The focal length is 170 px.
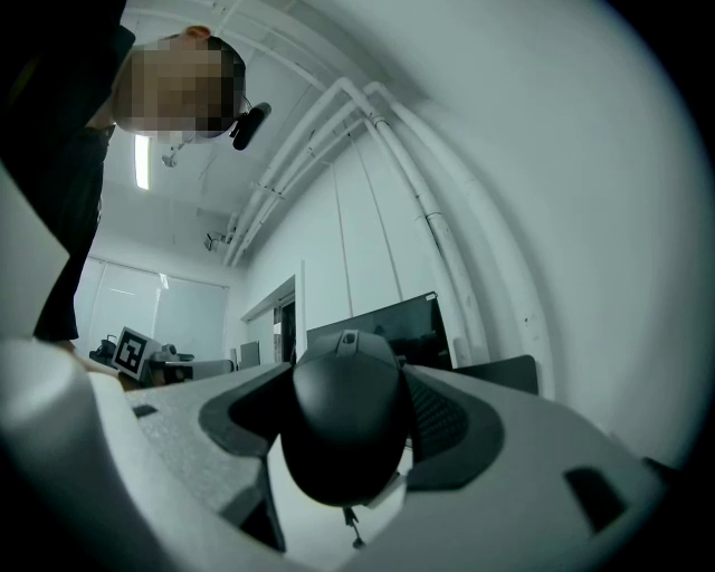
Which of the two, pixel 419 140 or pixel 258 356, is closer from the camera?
pixel 419 140

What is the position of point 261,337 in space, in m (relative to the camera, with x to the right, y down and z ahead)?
(-1.285, 0.766, 2.223)

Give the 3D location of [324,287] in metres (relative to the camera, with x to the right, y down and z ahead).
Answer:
(-0.182, 0.019, 1.139)

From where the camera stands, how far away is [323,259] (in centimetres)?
121.5

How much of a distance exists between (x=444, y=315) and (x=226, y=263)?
11.597 ft

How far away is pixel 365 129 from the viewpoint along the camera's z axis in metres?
1.197

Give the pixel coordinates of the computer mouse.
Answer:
(345, 420)

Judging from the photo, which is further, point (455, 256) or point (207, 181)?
point (207, 181)

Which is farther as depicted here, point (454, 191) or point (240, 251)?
point (240, 251)

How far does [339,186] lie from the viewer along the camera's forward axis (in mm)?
1276

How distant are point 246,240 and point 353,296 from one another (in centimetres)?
225.1

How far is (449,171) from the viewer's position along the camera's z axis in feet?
1.897

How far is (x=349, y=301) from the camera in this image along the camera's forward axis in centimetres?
95.7

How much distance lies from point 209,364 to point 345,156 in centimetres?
169.6

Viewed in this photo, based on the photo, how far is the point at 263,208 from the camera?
6.054ft

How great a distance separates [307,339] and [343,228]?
74.5cm

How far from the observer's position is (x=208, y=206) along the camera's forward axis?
2450mm

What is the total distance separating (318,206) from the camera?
1.436 metres
